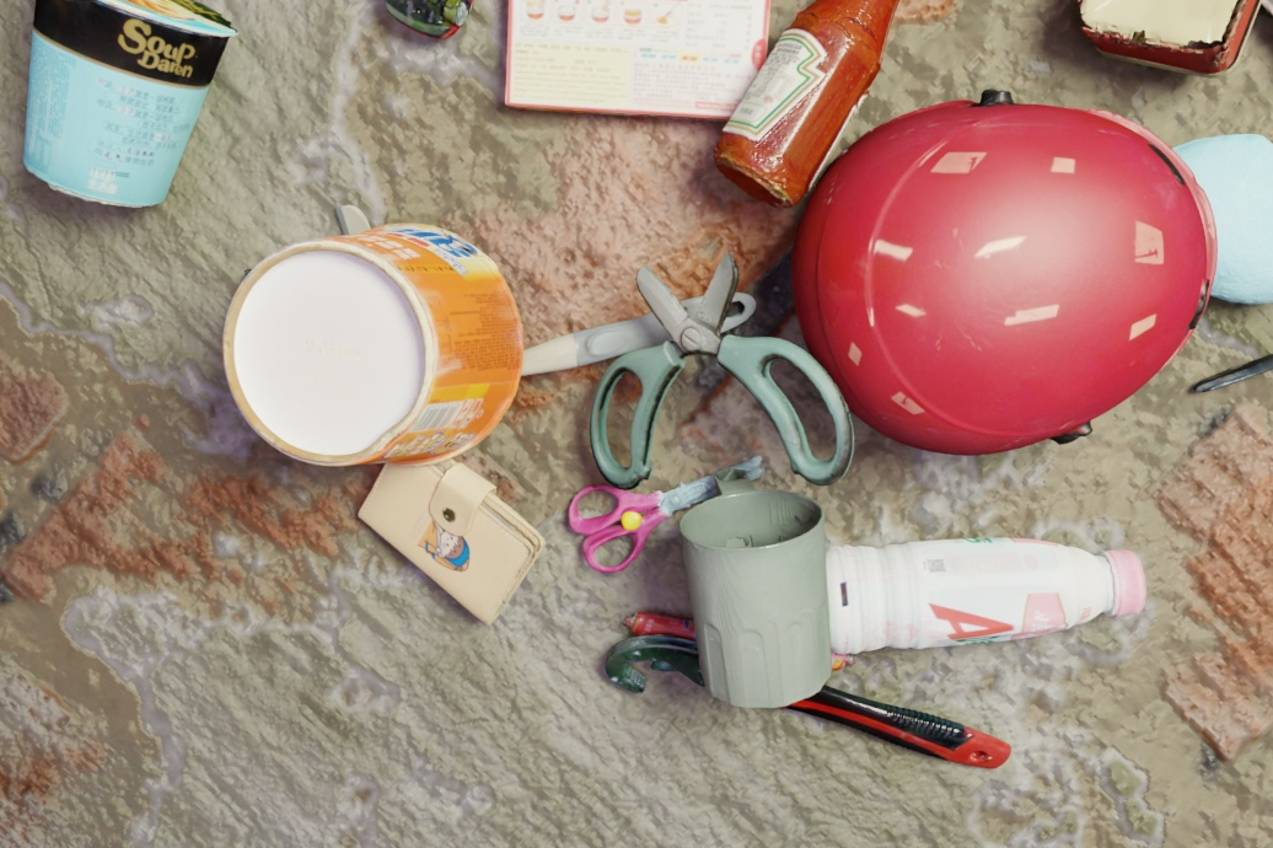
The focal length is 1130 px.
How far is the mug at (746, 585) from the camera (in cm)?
67.9
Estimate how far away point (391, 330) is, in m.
0.589
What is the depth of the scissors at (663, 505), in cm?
73.4
